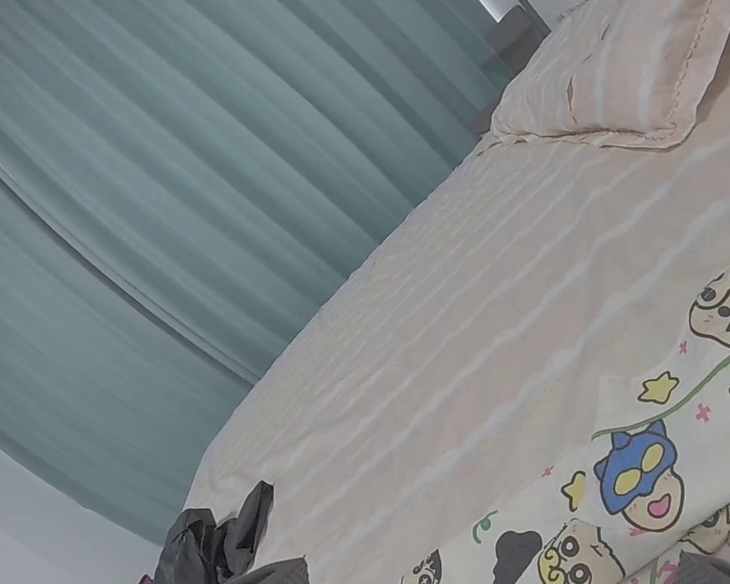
Which is at a greater distance from the camera, pixel (335, 219) or pixel (429, 411)? Tell me briefly.
Depth comparison of pixel (335, 219) and pixel (429, 411): the farther is pixel (335, 219).
Estimate, in the real 3D scene, the distance from pixel (385, 279) to pixel (253, 114). Roughly is fine. Tell me briefly.
A straight line from pixel (385, 279) to pixel (253, 114) would be 98 centimetres long.
Out of pixel (585, 423) and pixel (607, 464), which is closer in? Tell me briefly.
In the comparison between pixel (585, 423) and pixel (607, 464), the closer to the camera is pixel (607, 464).
